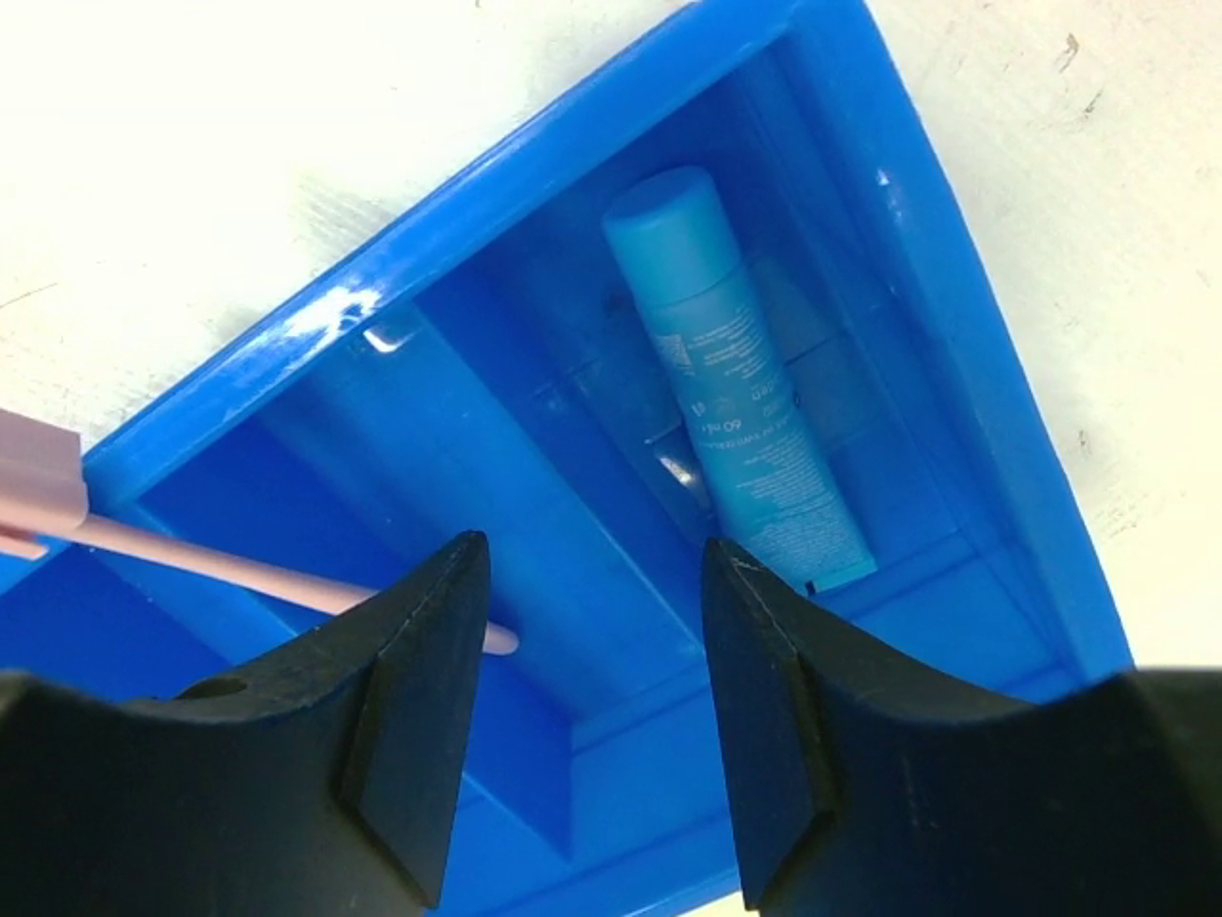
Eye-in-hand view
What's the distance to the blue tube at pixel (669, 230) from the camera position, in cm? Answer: 18.1 centimetres
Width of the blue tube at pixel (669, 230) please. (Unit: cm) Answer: 3.0 centimetres
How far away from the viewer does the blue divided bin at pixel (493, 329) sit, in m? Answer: 0.199 metres
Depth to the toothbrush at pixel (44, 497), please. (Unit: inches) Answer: 5.3 inches
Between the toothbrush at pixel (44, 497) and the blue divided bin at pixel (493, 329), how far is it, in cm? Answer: 10.5 centimetres
